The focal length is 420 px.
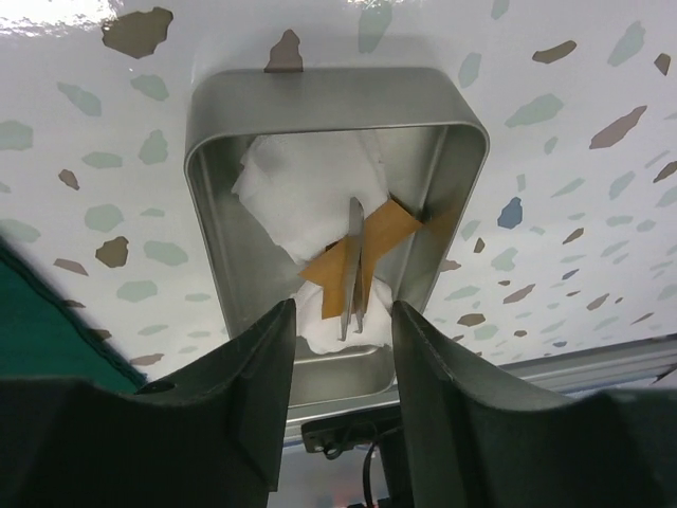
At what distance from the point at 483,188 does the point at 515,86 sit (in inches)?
1.85

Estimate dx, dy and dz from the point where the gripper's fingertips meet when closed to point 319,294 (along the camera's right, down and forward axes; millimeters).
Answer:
(-12, -1, 56)

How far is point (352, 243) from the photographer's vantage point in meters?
0.178

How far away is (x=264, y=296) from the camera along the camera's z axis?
0.692 ft

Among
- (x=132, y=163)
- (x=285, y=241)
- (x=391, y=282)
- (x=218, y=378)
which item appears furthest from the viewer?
(x=391, y=282)

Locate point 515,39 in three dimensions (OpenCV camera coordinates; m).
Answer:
(0.052, -0.069, 0.128)

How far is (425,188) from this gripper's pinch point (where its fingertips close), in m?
0.062

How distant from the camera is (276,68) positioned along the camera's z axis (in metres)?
0.122

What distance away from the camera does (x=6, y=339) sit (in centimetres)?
19.5

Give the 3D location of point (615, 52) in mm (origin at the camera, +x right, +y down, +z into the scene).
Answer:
(90, -70, 137)

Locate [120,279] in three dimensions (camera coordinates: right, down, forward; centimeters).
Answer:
(-10.0, 0.8, 18.2)

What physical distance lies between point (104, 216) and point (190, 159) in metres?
0.069

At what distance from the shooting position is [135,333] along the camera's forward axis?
0.217 meters

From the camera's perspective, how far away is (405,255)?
0.203m

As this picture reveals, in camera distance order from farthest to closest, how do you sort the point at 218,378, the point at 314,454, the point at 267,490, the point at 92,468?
1. the point at 314,454
2. the point at 267,490
3. the point at 218,378
4. the point at 92,468

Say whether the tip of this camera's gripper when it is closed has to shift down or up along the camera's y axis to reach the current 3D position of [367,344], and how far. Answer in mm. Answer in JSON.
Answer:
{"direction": "down", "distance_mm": 34}

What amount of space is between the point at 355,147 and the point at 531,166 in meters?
0.081

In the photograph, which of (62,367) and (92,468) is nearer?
(92,468)

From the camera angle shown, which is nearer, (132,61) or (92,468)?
(92,468)

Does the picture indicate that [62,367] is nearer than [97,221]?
No

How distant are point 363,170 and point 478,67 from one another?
1.96 inches

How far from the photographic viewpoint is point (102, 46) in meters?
0.109

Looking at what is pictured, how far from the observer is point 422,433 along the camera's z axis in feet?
0.311

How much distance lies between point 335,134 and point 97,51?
6.9cm

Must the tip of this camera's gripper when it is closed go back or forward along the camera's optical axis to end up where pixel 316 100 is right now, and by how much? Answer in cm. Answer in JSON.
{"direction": "back", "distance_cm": 3.5}

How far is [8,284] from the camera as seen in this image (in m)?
0.164

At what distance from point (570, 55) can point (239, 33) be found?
106 mm
